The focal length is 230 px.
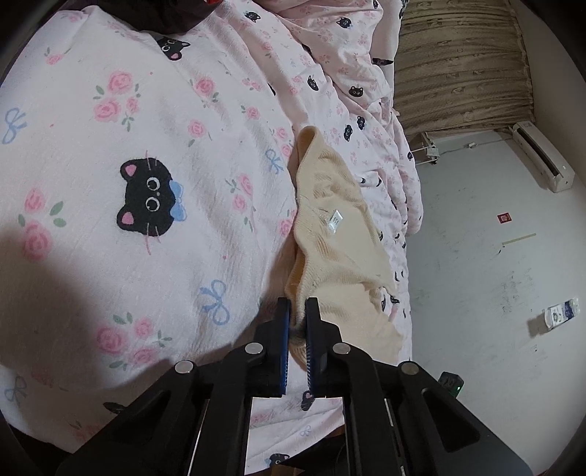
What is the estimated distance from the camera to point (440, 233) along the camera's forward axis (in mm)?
1484

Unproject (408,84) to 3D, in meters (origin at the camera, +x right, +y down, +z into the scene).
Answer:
(1.048, -1.483, 1.443)

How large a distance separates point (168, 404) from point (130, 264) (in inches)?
1.91

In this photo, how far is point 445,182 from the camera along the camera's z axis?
1651mm

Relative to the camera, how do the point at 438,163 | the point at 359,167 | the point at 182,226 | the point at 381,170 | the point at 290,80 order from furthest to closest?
the point at 438,163, the point at 381,170, the point at 359,167, the point at 290,80, the point at 182,226

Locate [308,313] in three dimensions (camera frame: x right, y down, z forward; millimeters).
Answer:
(8, 33, 110)

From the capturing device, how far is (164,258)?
0.075 meters

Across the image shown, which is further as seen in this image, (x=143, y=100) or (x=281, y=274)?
(x=281, y=274)

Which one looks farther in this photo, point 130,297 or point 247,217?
point 247,217

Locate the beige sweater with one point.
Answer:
[341,234]

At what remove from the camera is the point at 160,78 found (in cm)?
7.6

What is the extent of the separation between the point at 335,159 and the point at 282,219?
0.132 metres

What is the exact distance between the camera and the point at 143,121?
69mm

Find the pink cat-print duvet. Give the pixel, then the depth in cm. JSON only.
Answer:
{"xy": [147, 146], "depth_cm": 7.2}

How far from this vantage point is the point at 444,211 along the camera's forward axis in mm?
1548

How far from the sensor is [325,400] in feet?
0.547

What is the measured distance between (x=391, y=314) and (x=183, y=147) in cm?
46.1

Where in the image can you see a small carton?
[560,313]

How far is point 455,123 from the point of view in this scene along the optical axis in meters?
1.572

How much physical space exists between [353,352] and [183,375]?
6.4 cm
